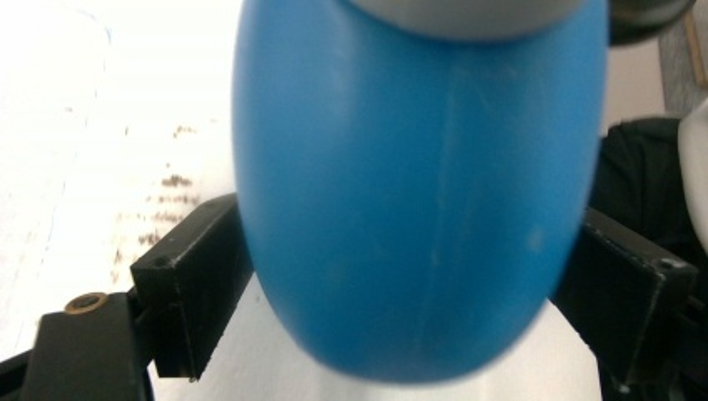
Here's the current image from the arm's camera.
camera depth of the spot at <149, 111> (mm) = 223
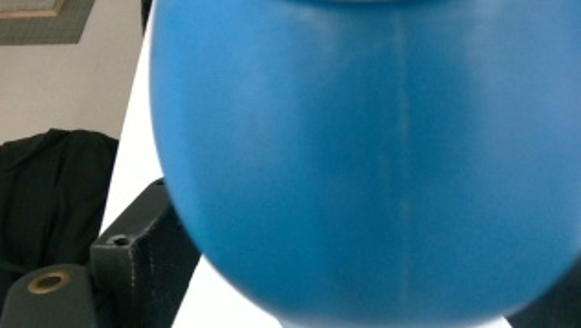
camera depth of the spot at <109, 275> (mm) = 70
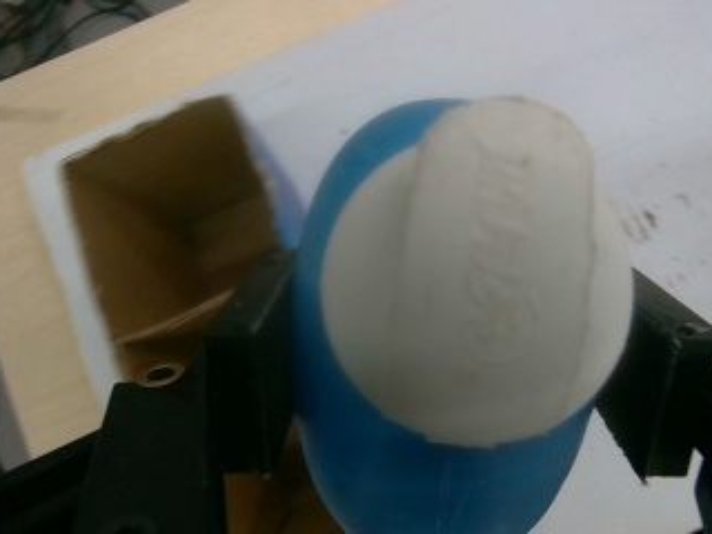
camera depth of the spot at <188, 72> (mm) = 441
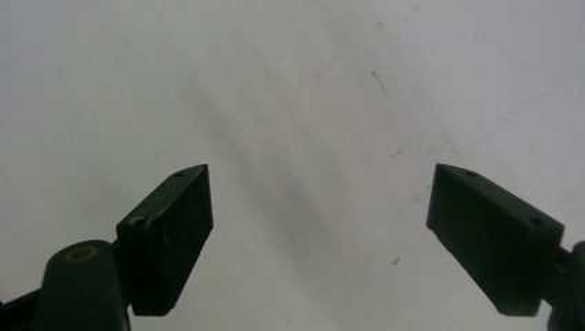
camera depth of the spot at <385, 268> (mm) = 167
